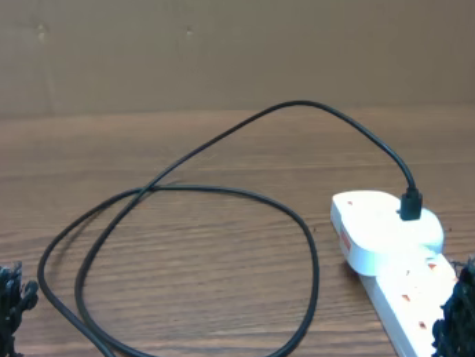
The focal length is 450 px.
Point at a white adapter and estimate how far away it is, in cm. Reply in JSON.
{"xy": [390, 246], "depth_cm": 30.6}
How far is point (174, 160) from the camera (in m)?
0.51
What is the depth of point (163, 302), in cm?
32.5
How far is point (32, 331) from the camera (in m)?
0.30
